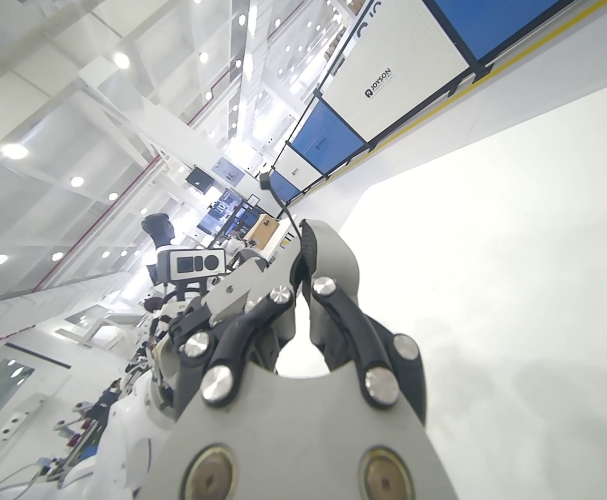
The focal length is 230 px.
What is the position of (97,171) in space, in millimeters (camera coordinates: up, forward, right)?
(1579, 4865, -4867)

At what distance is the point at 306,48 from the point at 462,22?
5314 mm

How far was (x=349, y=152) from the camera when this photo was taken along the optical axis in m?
3.12

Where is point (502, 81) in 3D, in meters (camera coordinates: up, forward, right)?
(1.107, 1.493, 1.363)

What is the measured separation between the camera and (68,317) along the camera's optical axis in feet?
17.45

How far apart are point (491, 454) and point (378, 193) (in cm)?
53.6

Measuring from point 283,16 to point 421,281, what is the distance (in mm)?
7485

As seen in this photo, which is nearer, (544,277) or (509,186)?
(544,277)

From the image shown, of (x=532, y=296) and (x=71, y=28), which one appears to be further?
(x=71, y=28)

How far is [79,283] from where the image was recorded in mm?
5523

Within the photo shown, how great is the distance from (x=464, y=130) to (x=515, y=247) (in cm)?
172.8

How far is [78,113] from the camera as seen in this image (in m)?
3.99

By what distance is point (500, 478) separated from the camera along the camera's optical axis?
6.15 inches

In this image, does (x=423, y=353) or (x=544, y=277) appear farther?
(x=423, y=353)

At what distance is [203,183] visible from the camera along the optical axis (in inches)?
193.77

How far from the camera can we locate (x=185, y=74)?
196.66 inches

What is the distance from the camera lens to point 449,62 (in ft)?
5.90

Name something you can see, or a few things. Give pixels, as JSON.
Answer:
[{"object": "thin black zip tie", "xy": [279, 203]}]
